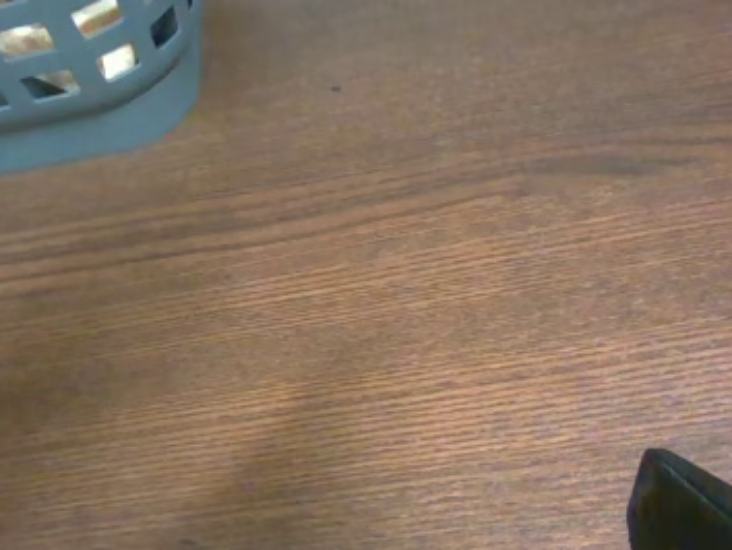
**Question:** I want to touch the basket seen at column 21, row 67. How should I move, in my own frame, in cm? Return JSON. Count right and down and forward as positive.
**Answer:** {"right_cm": -10.9, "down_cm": -2.2, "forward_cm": 20.0}

